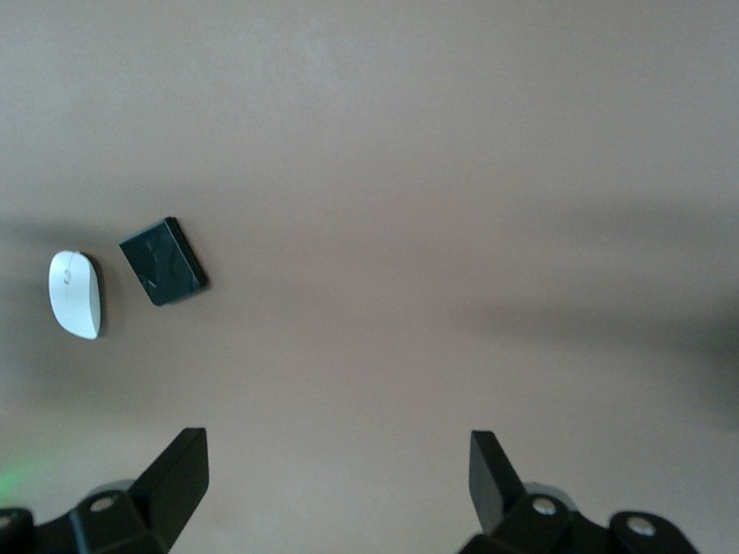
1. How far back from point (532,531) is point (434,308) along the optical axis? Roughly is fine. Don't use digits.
thirty-four centimetres
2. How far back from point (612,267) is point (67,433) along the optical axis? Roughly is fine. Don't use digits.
twenty-six centimetres
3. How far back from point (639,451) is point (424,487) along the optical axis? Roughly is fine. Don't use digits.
eight centimetres
